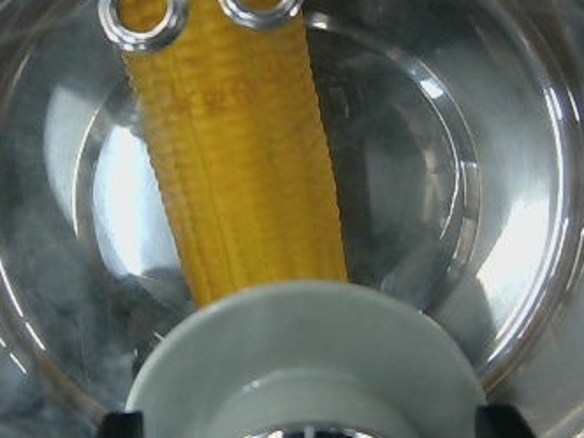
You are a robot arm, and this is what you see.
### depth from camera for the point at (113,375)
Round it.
11 inches

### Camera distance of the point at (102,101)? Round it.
10 inches

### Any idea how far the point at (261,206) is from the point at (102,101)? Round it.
3 inches

